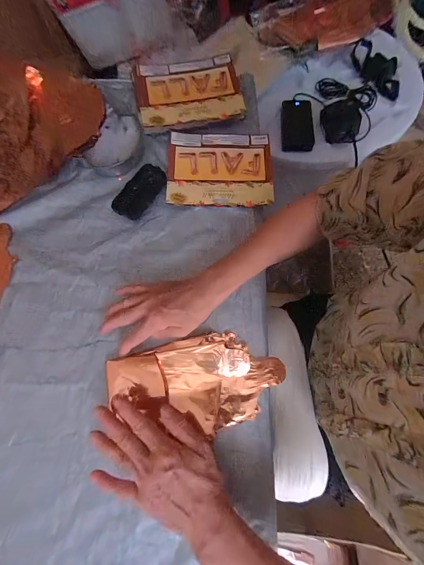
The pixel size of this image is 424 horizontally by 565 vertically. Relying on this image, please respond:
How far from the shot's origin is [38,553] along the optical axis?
286 mm

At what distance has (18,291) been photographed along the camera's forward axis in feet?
1.248

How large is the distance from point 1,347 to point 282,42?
949mm

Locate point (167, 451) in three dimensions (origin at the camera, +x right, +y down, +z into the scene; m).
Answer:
(-0.052, 0.195, 0.266)

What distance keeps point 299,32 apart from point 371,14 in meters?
0.324

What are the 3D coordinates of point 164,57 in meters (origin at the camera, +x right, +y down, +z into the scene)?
(-0.175, -0.835, 0.861)

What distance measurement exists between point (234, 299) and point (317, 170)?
0.445 m

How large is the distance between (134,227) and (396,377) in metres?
0.411

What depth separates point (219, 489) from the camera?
0.258m

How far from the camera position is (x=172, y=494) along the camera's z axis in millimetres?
250

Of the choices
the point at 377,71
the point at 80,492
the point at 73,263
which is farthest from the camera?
the point at 377,71

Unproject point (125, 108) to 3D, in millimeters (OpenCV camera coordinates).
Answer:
(-179, -360, 479)

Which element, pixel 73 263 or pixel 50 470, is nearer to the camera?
pixel 50 470

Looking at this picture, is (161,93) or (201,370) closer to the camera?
(201,370)

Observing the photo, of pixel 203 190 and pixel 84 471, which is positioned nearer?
pixel 84 471

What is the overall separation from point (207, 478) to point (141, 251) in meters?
0.329

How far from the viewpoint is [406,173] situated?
232 mm

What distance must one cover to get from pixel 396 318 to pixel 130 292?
0.324 metres

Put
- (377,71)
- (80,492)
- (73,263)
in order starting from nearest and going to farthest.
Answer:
(80,492) → (73,263) → (377,71)

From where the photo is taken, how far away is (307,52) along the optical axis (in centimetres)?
63.8

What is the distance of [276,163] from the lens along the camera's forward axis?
589 millimetres

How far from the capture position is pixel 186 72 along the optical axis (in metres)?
0.480

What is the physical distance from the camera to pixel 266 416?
0.395m
